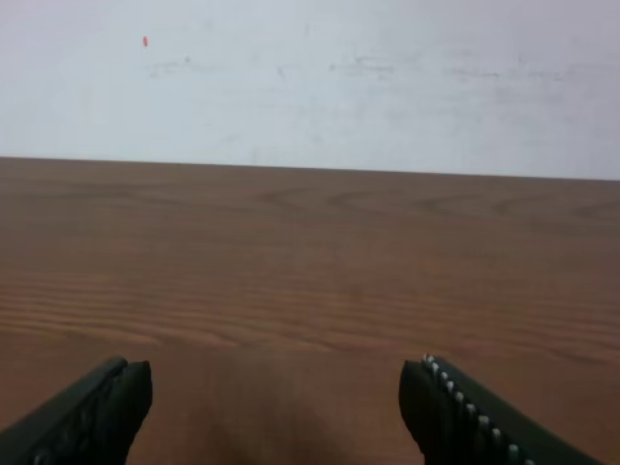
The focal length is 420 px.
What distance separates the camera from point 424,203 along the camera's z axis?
0.541 m

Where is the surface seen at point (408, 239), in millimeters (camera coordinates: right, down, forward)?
(106, 8, 466)

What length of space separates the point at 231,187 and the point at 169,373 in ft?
0.999

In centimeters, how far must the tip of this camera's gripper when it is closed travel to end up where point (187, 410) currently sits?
20.4

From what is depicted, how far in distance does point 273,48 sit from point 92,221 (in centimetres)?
30.8

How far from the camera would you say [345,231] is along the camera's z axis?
1.544 ft

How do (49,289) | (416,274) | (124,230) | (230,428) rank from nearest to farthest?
(230,428) → (49,289) → (416,274) → (124,230)

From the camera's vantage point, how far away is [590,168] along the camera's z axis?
0.631m

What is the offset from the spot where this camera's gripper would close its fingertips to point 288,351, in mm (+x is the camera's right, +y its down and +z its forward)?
(-8, 56, 222)

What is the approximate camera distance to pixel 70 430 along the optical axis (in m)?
0.065

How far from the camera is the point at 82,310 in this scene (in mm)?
336

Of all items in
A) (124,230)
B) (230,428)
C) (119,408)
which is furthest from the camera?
(124,230)

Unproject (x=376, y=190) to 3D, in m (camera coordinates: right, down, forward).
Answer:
(0.087, -0.056, 0.567)

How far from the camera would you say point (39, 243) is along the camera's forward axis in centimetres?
41.3

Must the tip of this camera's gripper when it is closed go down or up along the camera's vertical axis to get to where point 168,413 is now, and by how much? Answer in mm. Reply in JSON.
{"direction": "down", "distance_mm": 83}

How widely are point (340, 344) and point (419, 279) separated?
119 millimetres

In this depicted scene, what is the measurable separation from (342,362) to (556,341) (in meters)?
0.176

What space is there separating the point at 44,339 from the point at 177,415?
0.131m

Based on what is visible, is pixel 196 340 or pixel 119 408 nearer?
pixel 119 408

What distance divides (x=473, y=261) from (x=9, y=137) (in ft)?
2.115

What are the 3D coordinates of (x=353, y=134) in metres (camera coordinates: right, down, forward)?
(0.060, -0.136, 0.594)

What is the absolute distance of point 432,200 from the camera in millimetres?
550

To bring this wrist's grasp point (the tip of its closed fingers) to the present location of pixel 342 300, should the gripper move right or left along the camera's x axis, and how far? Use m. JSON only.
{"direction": "right", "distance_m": 0.037}

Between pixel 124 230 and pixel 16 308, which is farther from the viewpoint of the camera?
pixel 124 230

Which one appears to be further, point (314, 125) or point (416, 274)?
point (314, 125)

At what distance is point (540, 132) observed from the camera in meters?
0.601

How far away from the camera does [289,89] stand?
56.0cm
